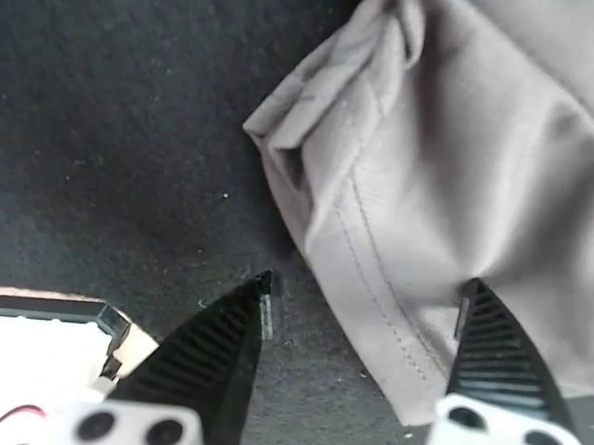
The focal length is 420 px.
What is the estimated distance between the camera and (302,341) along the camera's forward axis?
17.6 centimetres

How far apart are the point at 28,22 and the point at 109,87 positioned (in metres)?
0.03

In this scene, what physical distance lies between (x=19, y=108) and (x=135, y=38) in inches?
1.91

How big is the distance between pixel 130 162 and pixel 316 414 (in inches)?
5.62

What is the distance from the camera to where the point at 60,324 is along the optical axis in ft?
0.59

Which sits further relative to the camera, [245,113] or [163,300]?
[163,300]

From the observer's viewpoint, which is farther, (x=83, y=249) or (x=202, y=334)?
(x=83, y=249)

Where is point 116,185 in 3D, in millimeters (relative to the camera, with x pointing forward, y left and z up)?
(147, 61, 11)

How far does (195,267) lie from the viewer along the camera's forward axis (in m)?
0.16

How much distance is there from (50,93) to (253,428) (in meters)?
0.17

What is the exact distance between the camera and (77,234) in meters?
0.16

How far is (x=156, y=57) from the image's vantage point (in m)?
0.12

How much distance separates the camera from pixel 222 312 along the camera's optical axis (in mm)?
111

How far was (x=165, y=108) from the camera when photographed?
130 mm

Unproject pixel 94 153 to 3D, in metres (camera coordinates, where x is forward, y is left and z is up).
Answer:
(0.142, 0.066, 0.021)

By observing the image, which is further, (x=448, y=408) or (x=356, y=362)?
(x=356, y=362)

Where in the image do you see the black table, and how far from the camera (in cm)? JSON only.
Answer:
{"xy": [122, 139], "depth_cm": 13.8}

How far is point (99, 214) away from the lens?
0.507 ft
